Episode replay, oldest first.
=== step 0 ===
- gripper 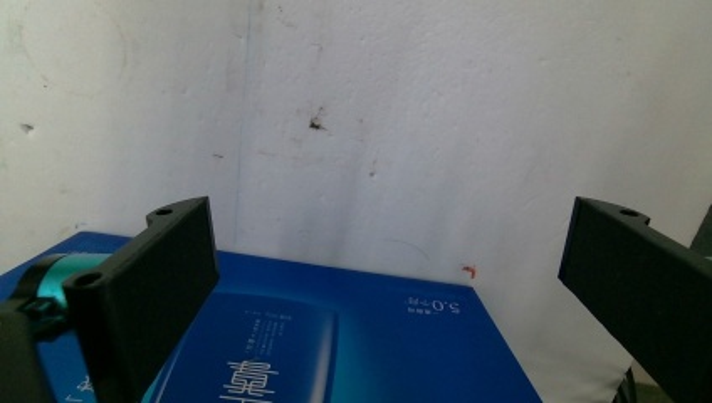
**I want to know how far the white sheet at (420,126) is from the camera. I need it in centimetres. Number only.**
20.7

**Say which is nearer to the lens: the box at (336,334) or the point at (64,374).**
point at (64,374)

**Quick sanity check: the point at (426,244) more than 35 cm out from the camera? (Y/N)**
N

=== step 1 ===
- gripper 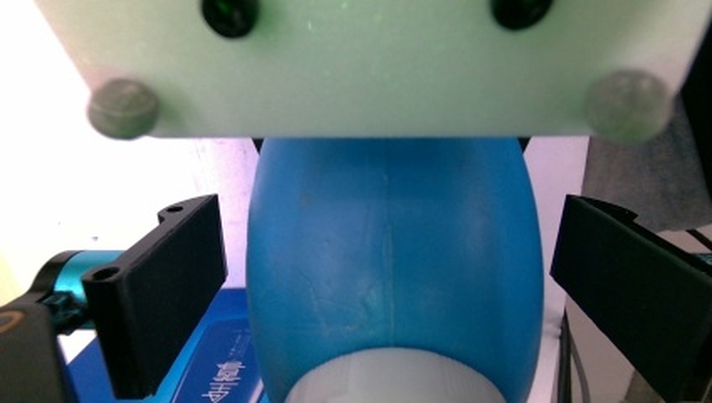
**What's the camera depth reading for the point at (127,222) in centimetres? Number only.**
31.0

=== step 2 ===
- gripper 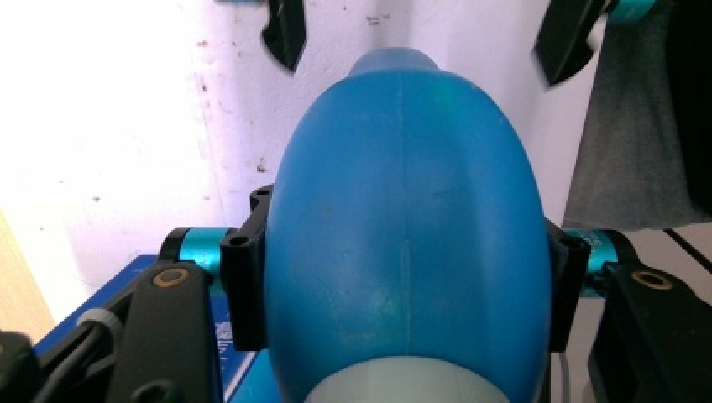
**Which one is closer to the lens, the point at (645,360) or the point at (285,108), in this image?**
point at (645,360)

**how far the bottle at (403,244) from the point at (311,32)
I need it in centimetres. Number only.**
23.9

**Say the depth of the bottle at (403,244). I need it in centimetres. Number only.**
6.6

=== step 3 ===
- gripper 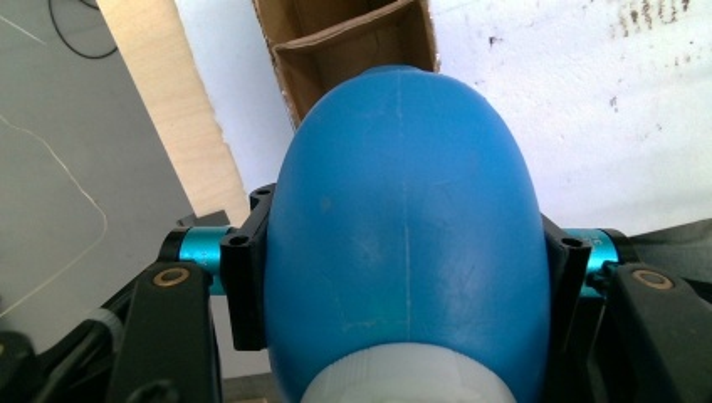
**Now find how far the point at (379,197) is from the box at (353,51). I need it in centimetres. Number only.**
33.9

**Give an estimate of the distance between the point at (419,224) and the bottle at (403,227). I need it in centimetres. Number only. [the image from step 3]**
0.3

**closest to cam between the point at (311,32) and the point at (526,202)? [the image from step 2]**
point at (526,202)

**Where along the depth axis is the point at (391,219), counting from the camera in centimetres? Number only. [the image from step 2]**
6.7

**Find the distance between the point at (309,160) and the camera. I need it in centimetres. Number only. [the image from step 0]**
20.9

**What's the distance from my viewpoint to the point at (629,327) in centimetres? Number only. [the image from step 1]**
7.7

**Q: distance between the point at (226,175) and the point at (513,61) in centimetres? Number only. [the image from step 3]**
34.5

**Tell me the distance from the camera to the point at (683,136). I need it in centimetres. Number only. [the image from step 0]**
21.8

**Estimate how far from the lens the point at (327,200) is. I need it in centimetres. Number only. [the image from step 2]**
7.1

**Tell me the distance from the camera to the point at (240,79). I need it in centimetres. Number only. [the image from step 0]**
19.3

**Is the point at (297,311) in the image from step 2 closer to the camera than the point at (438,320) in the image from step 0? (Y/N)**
Y

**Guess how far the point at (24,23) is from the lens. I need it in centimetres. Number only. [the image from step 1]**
25.3

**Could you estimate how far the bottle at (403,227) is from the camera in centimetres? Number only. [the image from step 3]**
6.9

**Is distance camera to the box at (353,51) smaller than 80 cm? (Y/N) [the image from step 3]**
Y

